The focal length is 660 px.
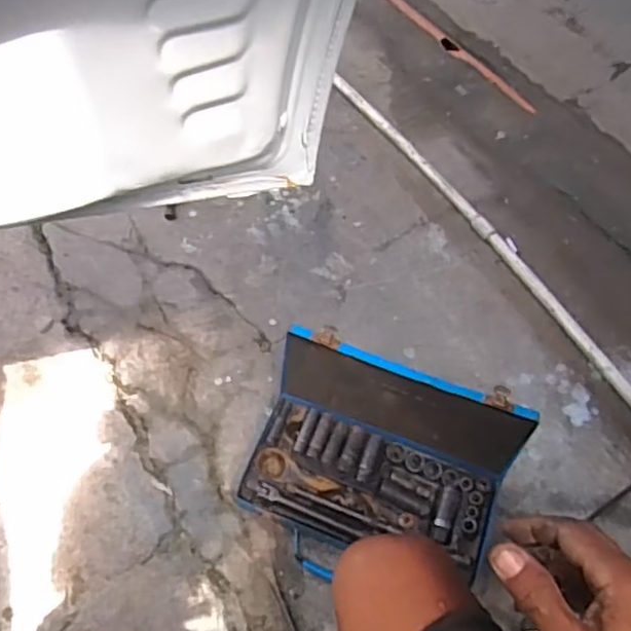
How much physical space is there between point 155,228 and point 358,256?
1.085 feet

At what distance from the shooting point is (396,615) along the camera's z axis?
1.659 ft

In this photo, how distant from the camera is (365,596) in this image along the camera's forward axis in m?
0.523

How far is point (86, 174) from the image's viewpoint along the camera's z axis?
1.135 feet

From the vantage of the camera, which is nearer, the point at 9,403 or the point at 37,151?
the point at 37,151

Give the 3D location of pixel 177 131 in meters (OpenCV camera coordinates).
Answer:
(-0.074, -0.099, 0.351)

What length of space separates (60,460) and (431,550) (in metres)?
0.525

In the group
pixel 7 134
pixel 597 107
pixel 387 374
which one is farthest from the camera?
pixel 597 107

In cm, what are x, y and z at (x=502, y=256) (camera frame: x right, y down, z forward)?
(30.0, -9.5, 105.2)

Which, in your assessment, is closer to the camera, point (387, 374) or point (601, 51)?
point (387, 374)

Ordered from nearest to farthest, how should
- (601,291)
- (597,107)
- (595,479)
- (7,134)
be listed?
(7,134)
(595,479)
(601,291)
(597,107)

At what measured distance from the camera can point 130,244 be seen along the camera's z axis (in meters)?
1.047

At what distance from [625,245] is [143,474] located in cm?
82.4

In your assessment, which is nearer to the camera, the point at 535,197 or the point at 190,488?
the point at 190,488

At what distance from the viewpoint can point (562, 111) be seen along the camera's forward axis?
1.230m

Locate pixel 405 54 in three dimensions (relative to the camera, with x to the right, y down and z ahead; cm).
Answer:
(18.2, -52.9, 131.7)

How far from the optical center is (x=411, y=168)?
115.0cm

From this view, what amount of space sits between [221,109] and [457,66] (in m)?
1.063

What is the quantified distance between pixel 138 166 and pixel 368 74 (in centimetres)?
103.4

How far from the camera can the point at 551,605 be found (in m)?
0.364

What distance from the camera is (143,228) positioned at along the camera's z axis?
1.066 meters

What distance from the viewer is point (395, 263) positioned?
1054 mm

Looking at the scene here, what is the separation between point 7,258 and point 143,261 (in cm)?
21.2
